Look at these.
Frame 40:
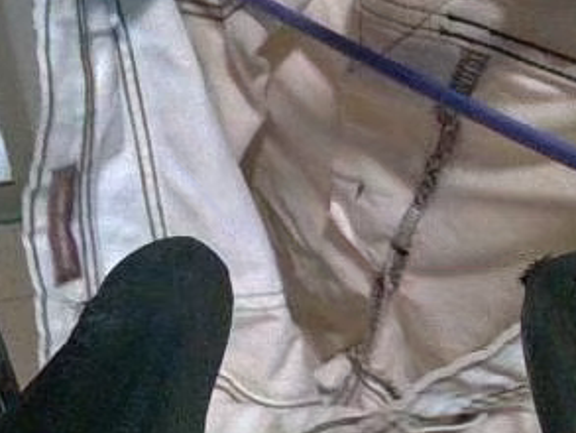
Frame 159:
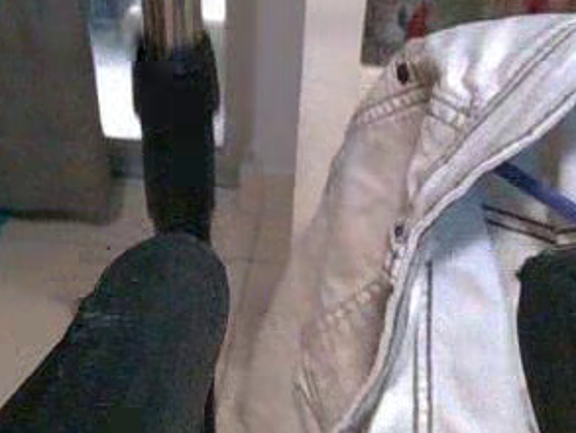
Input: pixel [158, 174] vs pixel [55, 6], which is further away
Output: pixel [55, 6]
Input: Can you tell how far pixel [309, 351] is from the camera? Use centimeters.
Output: 31.9
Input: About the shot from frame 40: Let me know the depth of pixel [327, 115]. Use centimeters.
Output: 34.5
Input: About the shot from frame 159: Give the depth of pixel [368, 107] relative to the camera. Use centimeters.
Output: 32.1
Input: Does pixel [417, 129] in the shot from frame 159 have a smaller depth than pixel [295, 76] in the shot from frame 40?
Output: Yes
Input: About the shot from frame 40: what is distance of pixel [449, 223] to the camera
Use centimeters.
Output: 31.8
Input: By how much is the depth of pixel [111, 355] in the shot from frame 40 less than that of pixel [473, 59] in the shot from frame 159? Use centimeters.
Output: 20.4
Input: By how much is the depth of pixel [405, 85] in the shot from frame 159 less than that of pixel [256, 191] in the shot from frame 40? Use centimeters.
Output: 9.6
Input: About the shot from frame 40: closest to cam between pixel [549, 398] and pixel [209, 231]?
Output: pixel [549, 398]
